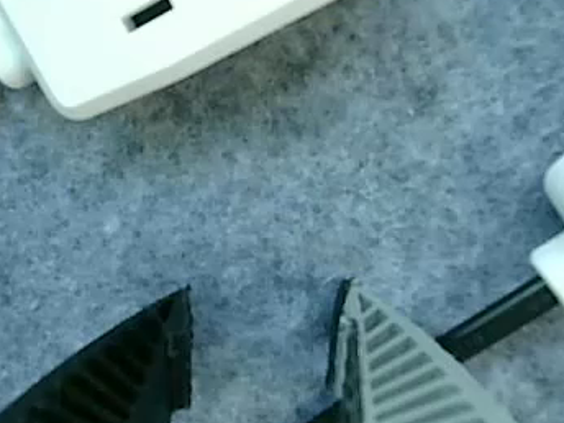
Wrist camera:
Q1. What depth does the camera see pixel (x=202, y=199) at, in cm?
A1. Roughly 14.5cm.

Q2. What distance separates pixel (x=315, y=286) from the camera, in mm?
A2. Roughly 148mm.

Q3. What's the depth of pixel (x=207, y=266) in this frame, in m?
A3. Roughly 0.149m.

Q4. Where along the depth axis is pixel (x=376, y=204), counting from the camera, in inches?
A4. Roughly 5.6in.

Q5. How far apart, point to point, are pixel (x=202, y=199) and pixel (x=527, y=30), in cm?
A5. Roughly 6.6cm.

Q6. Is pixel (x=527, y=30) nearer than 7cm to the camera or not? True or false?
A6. False.

